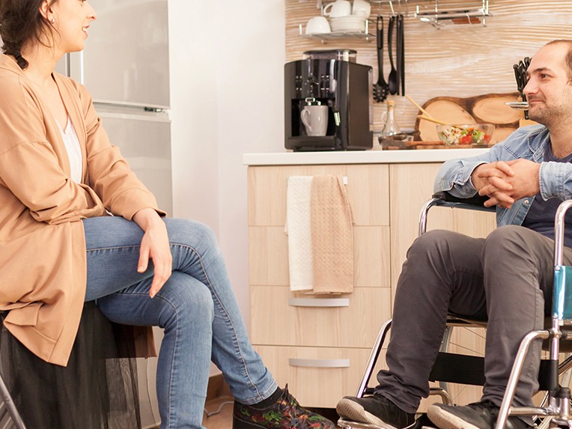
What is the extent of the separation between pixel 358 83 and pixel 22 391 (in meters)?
1.81

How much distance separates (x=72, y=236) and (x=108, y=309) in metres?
0.21

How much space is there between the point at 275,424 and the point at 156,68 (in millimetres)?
1532

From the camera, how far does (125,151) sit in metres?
3.44

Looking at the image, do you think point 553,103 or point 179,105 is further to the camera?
point 179,105

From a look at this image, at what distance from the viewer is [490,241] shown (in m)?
2.50

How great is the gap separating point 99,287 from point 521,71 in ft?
5.67

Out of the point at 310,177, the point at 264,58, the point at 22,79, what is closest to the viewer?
the point at 22,79

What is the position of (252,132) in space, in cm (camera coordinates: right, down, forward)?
(-12, -31, 426)

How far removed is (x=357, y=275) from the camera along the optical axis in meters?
3.50

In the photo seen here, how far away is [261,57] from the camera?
13.9 ft

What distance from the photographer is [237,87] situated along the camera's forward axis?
429 cm

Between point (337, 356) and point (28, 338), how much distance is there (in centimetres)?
143

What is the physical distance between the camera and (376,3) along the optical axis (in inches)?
160

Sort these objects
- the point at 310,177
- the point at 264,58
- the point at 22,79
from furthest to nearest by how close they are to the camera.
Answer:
the point at 264,58, the point at 310,177, the point at 22,79

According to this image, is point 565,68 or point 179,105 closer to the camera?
point 565,68

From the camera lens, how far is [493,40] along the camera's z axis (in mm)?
3906

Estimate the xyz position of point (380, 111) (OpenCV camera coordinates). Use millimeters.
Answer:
(338, -369, 4032)

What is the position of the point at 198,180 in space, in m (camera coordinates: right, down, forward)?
(-0.32, -0.13, 4.18)

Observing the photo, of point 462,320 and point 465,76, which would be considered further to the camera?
point 465,76

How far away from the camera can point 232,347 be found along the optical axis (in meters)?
2.43

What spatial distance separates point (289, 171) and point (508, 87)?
87 cm

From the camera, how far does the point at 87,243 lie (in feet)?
7.73
